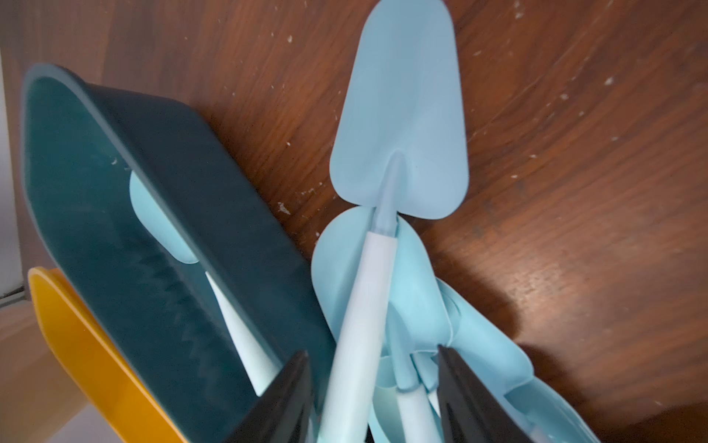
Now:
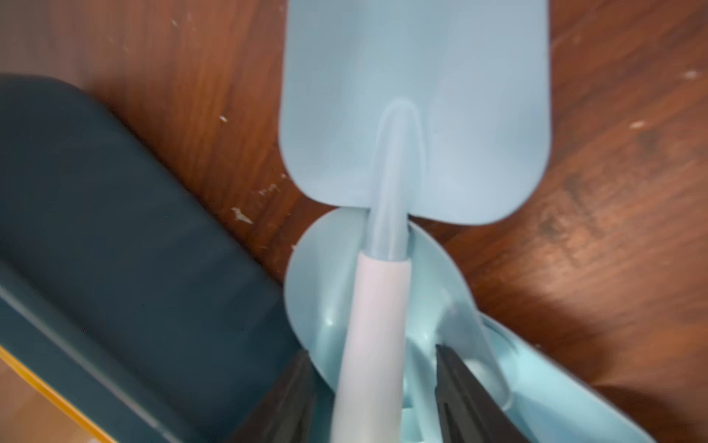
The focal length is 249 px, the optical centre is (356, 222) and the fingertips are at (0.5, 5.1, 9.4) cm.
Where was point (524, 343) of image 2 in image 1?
[466, 305]
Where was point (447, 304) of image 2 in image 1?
[418, 275]
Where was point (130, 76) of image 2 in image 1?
[231, 109]
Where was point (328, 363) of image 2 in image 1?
[334, 315]
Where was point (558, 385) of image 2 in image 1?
[485, 337]
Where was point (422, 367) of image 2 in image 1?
[399, 322]
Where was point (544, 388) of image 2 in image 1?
[476, 340]
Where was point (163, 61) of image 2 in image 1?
[257, 106]
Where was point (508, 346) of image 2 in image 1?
[455, 308]
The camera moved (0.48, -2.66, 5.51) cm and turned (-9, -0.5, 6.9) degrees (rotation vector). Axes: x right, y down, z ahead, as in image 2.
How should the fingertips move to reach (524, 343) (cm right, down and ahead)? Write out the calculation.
Match in image 1: (466, 305)
Lens distortion: small
Without the rotation = (466, 305) rotated by (9, 0.5, -6.9) degrees = (471, 250)
Shift in y = 250 - 343 = -93 px
Pixels from centre = 250 - 222 = 28 px
Depth = (focal length * move down - pixels from centre * move ahead) / shift = (249 * (-2.66) - 28 * 5.51) / (-93) = (-662.34 - 154.28) / (-93) = -816.62 / (-93) = 8.8 cm
Right of the camera: about 5.9 cm
Down from the camera: about 4.0 cm
Offset = (right, down, depth) - fingertips = (5.9, 4.0, 8.8) - (0.5, 5.1, 9.4) = (5.4, -1.1, -0.6) cm
Between the fingers? no
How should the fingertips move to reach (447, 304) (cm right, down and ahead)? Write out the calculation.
Match in image 1: (418, 275)
Lens distortion: small
Without the rotation = (418, 275) rotated by (9, 0.5, -6.9) degrees = (423, 228)
Shift in y = 228 - 304 = -76 px
Pixels from centre = 228 - 222 = 6 px
Depth = (focal length * move down - pixels from centre * move ahead) / shift = (249 * (-2.66) - 6 * 5.51) / (-76) = (-662.34 - 33.06) / (-76) = -695.4 / (-76) = 9.2 cm
Right of the camera: about 3.3 cm
Down from the camera: about 2.8 cm
Offset = (right, down, depth) - fingertips = (3.3, 2.8, 9.2) - (0.5, 5.1, 9.4) = (2.8, -2.3, -0.2) cm
Between the fingers? no
